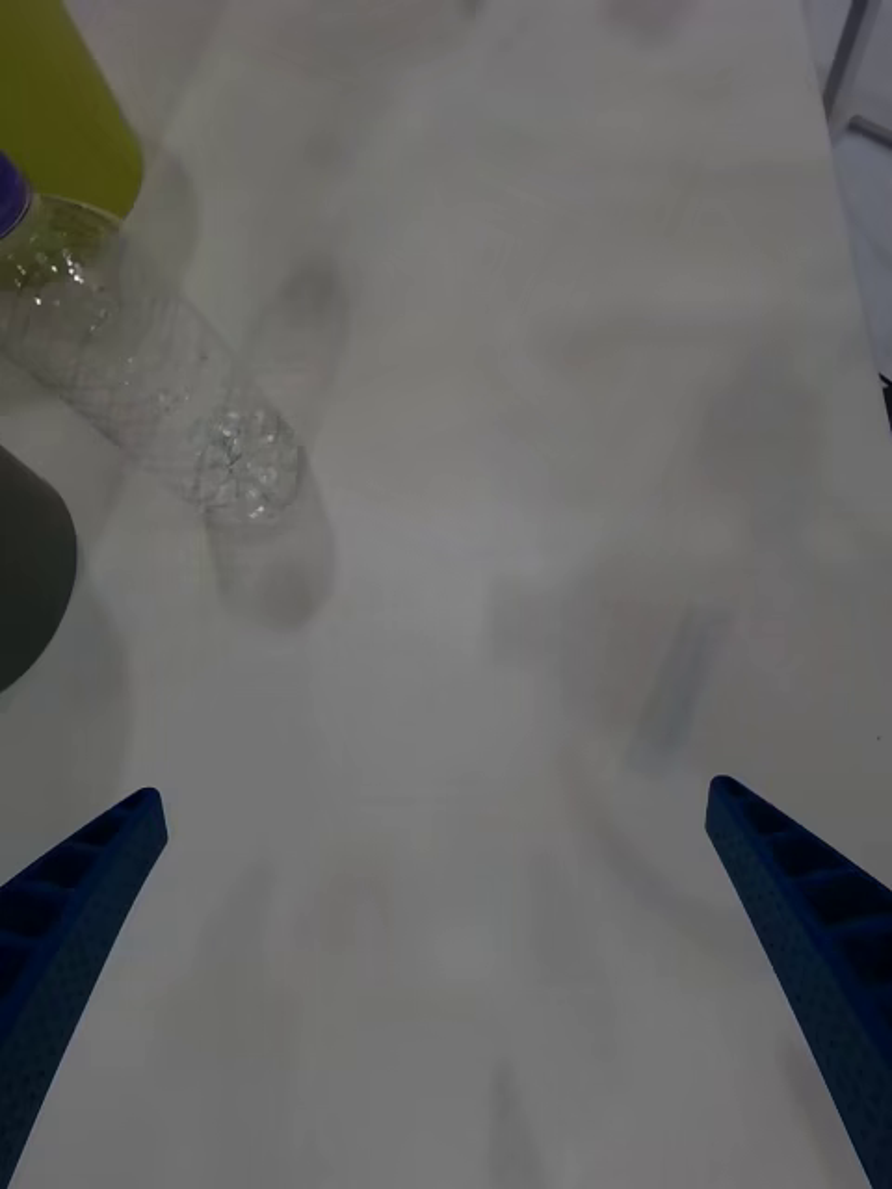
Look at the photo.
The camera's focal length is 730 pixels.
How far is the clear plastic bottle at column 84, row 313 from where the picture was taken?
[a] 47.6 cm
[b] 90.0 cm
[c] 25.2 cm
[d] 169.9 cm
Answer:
[c]
